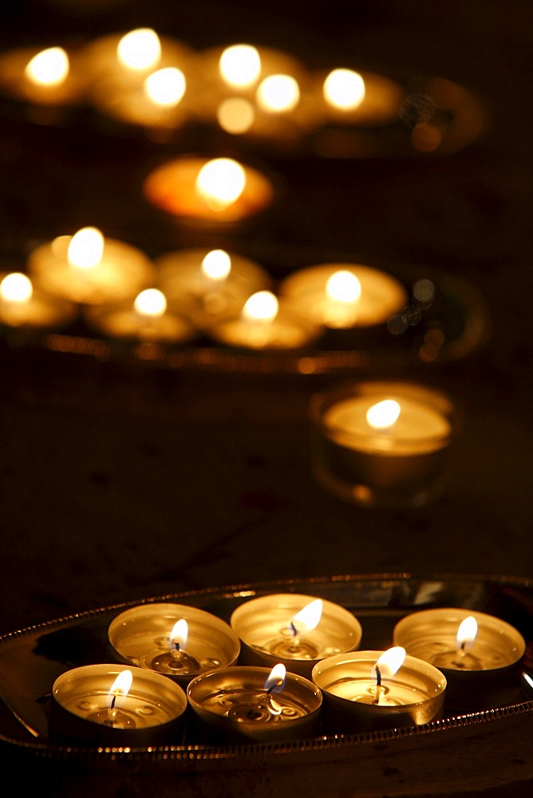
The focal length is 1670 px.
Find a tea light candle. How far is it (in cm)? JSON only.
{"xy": [381, 442], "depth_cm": 49.2}
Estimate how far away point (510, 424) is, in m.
0.56
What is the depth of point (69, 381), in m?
0.53
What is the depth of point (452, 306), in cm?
58.0
